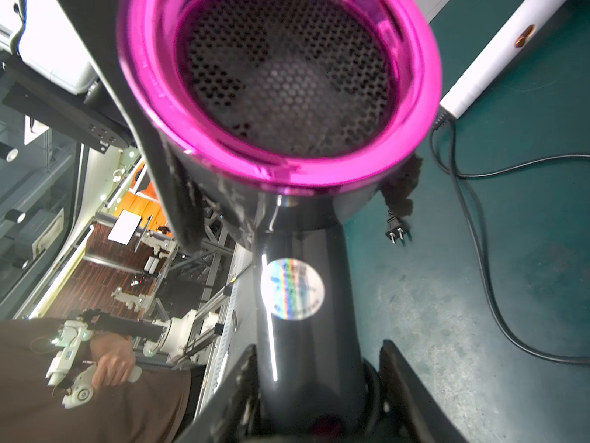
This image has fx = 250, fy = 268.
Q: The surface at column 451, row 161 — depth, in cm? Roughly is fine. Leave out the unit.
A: 32
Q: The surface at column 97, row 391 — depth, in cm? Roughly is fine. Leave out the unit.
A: 71
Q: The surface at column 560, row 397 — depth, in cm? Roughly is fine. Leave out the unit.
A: 17
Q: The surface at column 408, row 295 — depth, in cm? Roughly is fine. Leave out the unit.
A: 30
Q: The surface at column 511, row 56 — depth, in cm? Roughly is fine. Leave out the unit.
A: 28
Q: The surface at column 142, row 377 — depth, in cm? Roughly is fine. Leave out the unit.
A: 79
